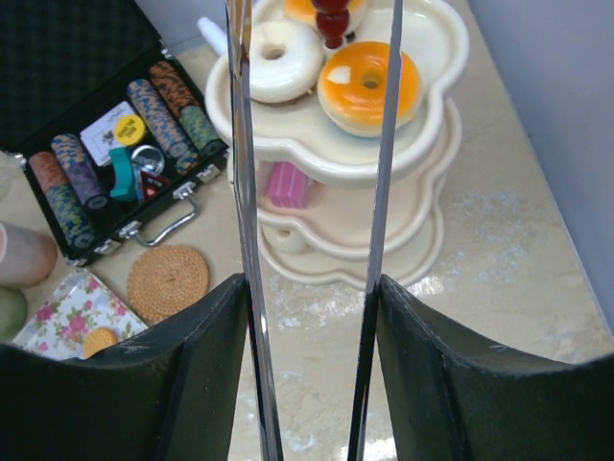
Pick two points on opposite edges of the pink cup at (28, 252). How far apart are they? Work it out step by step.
Real span ≈ 8.7 cm
Edge pixels: (28, 229), (28, 286)
Span in pixels = 286 - 229 = 57 px
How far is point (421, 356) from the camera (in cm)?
8.1
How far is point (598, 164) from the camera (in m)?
0.421
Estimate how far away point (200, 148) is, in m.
0.531
